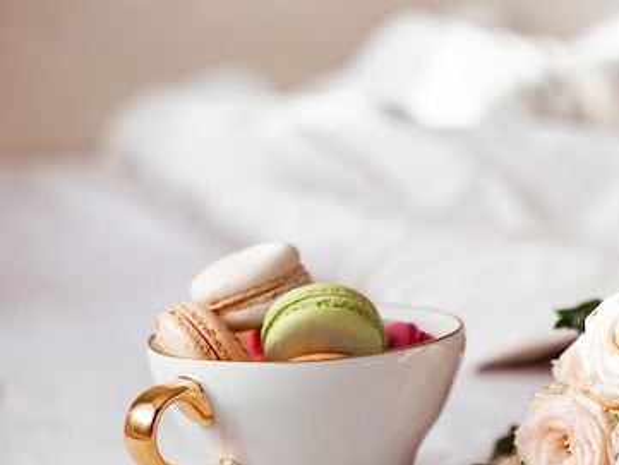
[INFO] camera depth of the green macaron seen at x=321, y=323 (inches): 24.2
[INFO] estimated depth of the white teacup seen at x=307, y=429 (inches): 24.2
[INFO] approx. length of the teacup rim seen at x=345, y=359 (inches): 3.9
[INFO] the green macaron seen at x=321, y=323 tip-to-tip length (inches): 1.5
